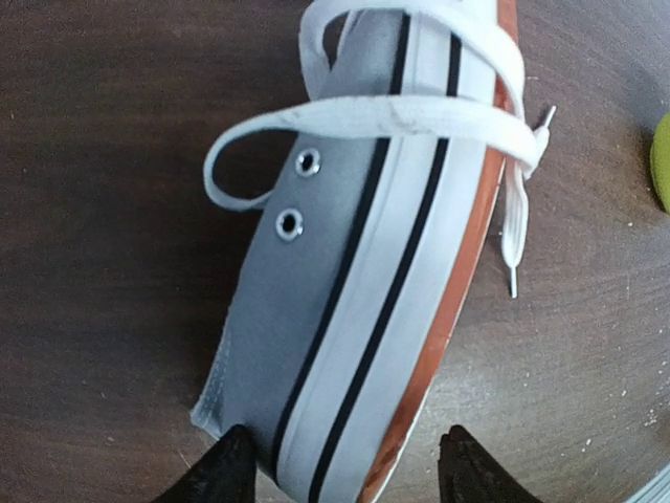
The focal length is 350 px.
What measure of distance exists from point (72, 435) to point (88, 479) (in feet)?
0.076

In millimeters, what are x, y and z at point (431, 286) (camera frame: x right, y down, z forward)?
(19, 5, 73)

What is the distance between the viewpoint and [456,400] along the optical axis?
0.154 metres

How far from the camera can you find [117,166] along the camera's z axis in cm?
10.9

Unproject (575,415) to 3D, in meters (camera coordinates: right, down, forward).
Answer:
(0.154, 0.101, 0.185)

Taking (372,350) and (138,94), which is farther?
(138,94)

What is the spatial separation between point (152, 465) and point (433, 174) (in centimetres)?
15.0

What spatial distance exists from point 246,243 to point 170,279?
0.031 meters

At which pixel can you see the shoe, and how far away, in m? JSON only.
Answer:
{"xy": [314, 315], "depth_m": 0.075}

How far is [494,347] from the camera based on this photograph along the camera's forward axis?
0.158 m

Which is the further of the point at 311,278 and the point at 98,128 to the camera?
the point at 98,128

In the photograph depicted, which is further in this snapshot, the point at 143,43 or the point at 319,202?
the point at 143,43

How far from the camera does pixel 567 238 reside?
17.1 centimetres

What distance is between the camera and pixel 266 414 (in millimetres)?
79

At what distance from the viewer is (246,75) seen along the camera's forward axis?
0.394 ft

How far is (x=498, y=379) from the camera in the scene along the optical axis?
0.527 feet

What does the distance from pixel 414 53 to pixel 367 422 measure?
8.4 centimetres

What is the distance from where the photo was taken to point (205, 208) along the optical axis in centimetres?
11.9
